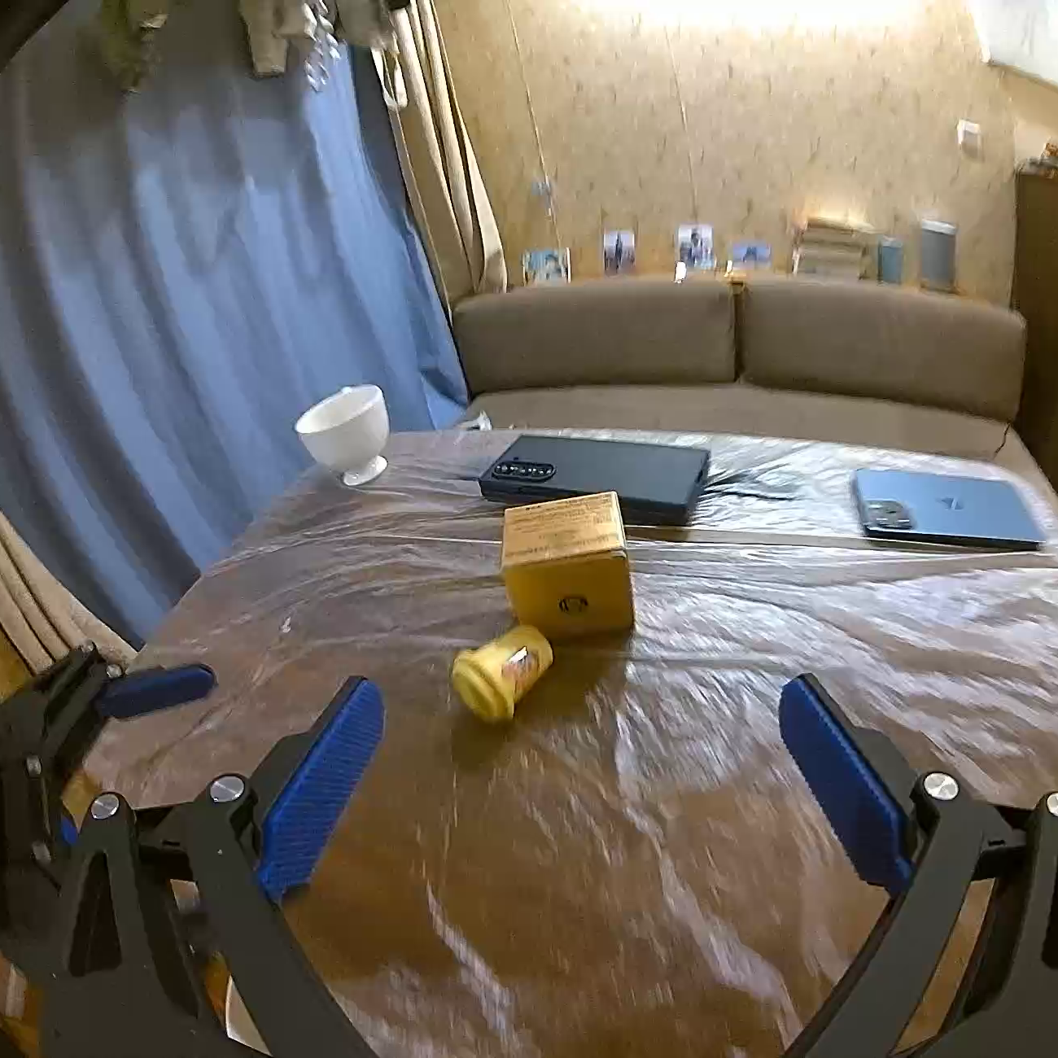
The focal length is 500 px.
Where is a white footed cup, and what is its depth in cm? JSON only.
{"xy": [345, 430], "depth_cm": 36.2}
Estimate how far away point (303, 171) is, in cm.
81.5
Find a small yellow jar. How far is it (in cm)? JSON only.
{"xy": [501, 671], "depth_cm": 20.5}
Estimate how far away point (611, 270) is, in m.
1.471
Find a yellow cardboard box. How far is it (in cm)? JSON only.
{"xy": [570, 570], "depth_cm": 21.8}
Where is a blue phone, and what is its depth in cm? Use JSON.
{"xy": [946, 508], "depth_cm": 26.1}
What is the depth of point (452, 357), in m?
1.538
